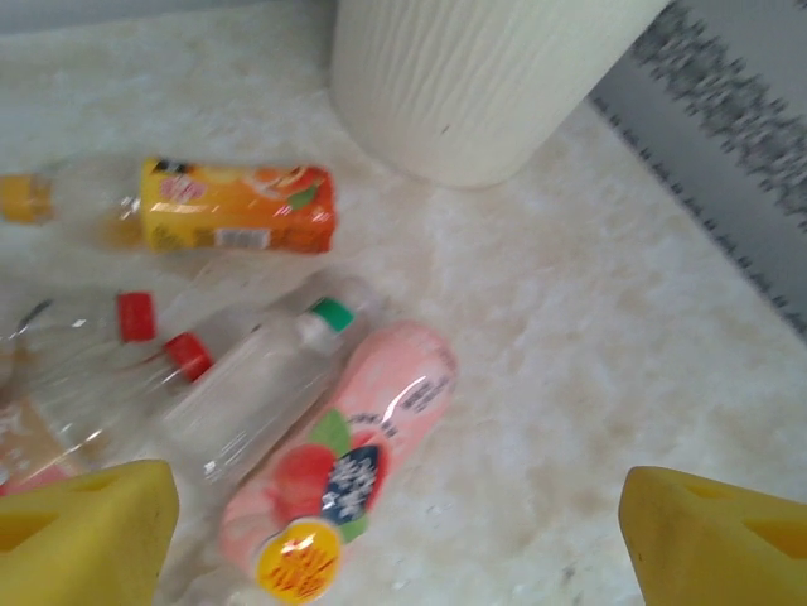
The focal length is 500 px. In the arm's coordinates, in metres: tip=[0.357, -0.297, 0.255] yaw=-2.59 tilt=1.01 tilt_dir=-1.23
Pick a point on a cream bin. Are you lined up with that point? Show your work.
Cream bin: at (478, 76)
Spot straight below the gripper: (283, 548)
Gap right in the image: about 0.090 m
Gap up in the image: about 0.292 m
Image right, in the arm's axes = (cos(yaw), sin(yaw)) = (cos(-2.59), sin(-2.59)) = (-0.852, -0.524)
Image up, in the arm's axes = (-sin(yaw), cos(yaw)) = (0.524, -0.852)
Move = gap right * image right + gap up * image up = 0.090 * (-0.852, -0.524) + 0.292 * (0.524, -0.852) = (0.076, -0.296) m
New position = tip + move = (0.357, -0.297) + (0.076, -0.296) = (0.433, -0.593) m
Length of the move = sqrt(0.076^2 + (-0.296)^2) = 0.306 m
Lined up (within 0.02 m)? 0.306 >= 0.02, so no
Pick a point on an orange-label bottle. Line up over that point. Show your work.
Orange-label bottle: at (233, 207)
Spot straight below the gripper: (283, 548)
Gap right in the image: about -0.054 m
Gap up in the image: about 0.198 m
Image right, in the arm's axes = (cos(yaw), sin(yaw)) = (cos(-2.59), sin(-2.59)) = (-0.852, -0.524)
Image up, in the arm's axes = (-sin(yaw), cos(yaw)) = (0.524, -0.852)
Move = gap right * image right + gap up * image up = -0.054 * (-0.852, -0.524) + 0.198 * (0.524, -0.852) = (0.150, -0.140) m
New position = tip + move = (0.357, -0.297) + (0.150, -0.140) = (0.507, -0.437) m
Length of the move = sqrt(0.150^2 + (-0.140)^2) = 0.205 m
Already lined up (within 0.02 m)? 0.205 >= 0.02, so no
